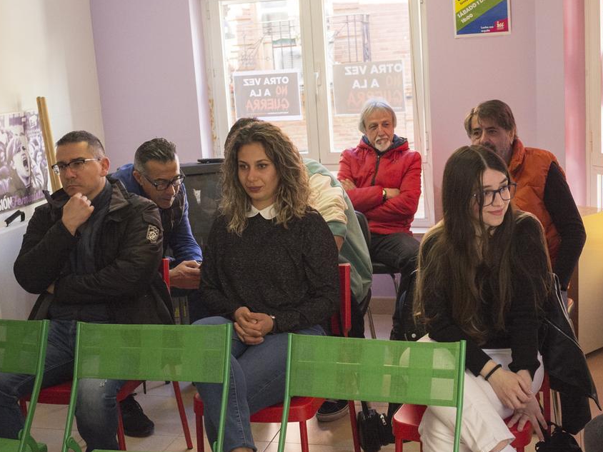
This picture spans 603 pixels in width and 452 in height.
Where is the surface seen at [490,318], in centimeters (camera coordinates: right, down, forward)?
(62, 30, 256)

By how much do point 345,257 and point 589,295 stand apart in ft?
4.85

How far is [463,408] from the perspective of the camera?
230 cm

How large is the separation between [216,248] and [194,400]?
1.92ft

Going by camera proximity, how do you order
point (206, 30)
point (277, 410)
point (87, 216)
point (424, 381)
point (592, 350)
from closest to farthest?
point (424, 381)
point (277, 410)
point (87, 216)
point (592, 350)
point (206, 30)

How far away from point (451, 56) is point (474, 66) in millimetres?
154

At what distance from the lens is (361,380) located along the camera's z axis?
2.25 m

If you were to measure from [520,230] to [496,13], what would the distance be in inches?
95.5

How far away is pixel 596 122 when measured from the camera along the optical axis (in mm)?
4322

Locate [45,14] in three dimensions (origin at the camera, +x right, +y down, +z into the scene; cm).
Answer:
(-152, -126, 485)

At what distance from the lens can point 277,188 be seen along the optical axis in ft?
9.74

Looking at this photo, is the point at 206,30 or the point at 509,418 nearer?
the point at 509,418

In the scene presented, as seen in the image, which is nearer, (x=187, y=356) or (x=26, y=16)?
(x=187, y=356)

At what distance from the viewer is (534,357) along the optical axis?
246 centimetres

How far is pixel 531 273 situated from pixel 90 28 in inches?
152

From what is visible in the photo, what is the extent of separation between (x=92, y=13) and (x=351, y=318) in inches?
123

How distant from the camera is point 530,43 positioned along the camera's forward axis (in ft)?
15.1

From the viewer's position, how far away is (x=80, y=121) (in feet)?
17.1

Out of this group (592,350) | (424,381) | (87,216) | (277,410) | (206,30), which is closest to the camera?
(424,381)

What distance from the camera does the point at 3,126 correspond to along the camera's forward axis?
14.3 ft

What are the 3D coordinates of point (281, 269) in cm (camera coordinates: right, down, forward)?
(-7, 16, 289)

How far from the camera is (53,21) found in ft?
16.2
